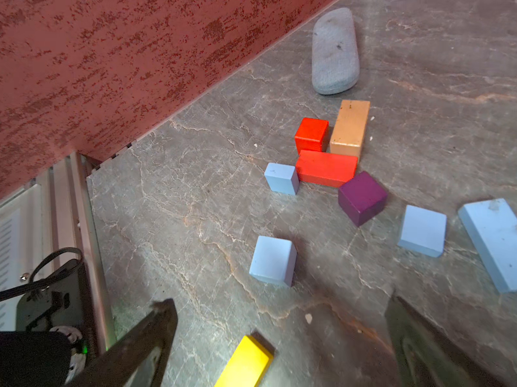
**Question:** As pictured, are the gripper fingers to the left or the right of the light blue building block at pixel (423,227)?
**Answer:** left

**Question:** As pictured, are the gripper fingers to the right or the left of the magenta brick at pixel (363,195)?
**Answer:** left

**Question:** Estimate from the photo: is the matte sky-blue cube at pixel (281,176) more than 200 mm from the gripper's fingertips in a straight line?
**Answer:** no

